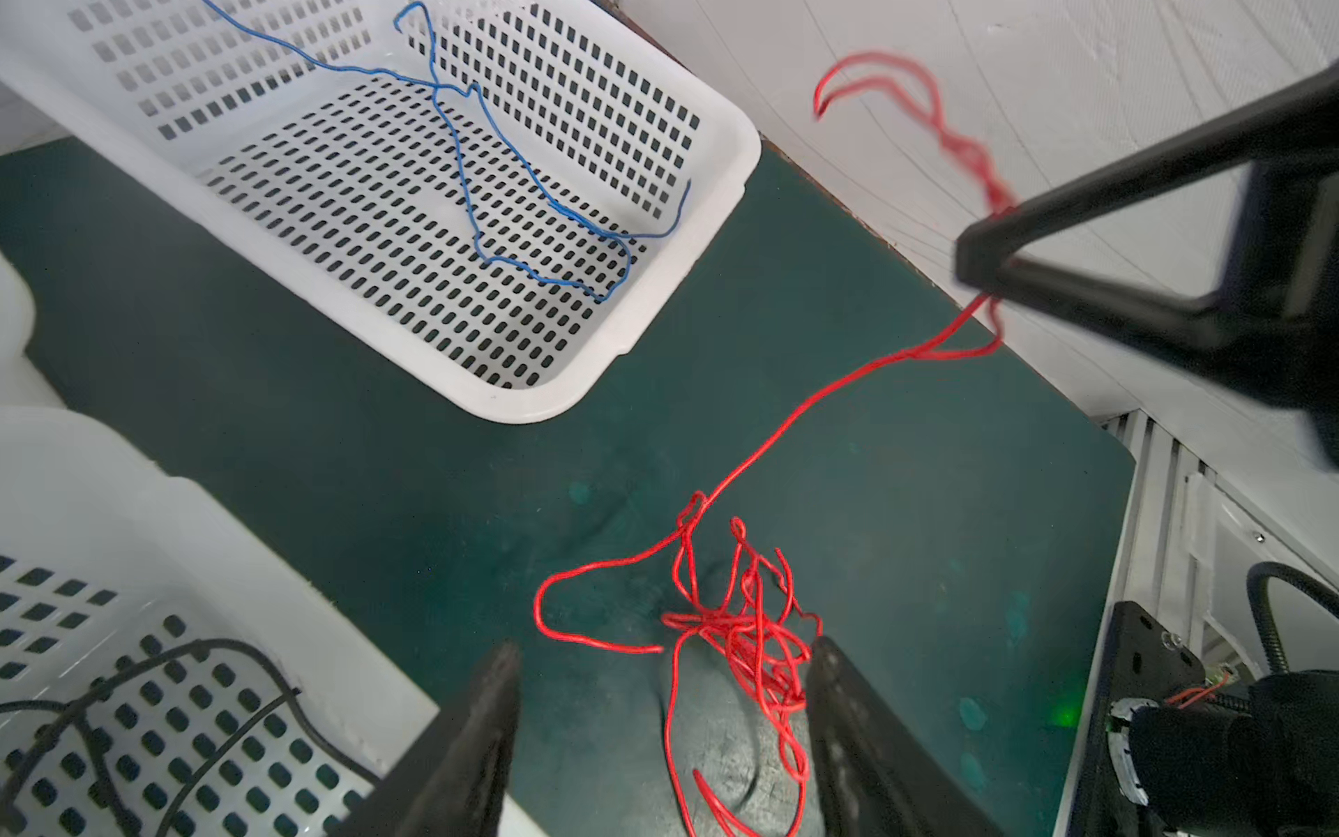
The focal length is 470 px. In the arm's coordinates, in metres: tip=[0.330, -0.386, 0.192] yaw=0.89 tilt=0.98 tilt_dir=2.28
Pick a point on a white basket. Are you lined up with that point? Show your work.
White basket: at (192, 102)
Going straight down, the gripper lands at: (568, 673)
Offset right in the image ≈ -0.263 m
Offset up in the image ≈ 0.301 m
Image right, in the arm's axes = (cos(yaw), sin(yaw)) = (cos(0.89), sin(0.89)) = (0.629, 0.777)
Image up, in the arm's axes = (-sin(yaw), cos(yaw)) = (-0.777, 0.629)
Move = offset right * image right + offset up * image up = -0.263 * (0.629, 0.777) + 0.301 * (-0.777, 0.629) = (-0.399, -0.015) m
New position = tip + move = (0.330, -0.386) + (-0.399, -0.015) = (-0.069, -0.401) m
Length of the move = sqrt((-0.399)^2 + (-0.015)^2) = 0.399 m
Lined up (within 0.02 m)? 0.399 >= 0.02, so no
